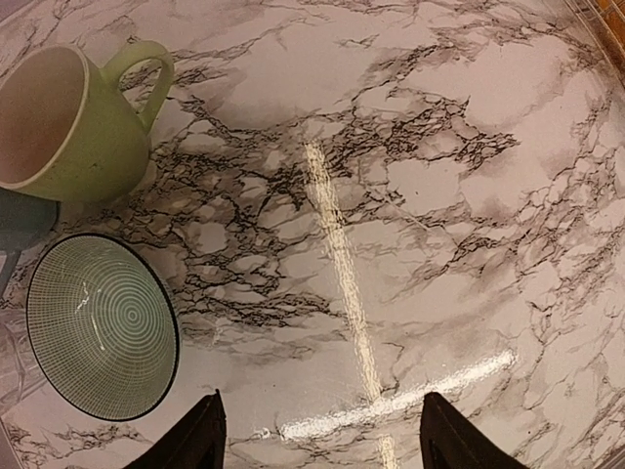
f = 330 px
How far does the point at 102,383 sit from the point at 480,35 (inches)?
16.2 in
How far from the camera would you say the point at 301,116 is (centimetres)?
22.3 cm
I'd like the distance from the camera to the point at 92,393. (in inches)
6.3 in
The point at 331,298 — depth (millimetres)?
219 mm
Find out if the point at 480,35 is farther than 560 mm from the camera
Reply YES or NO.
NO
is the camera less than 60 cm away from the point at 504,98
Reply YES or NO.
YES
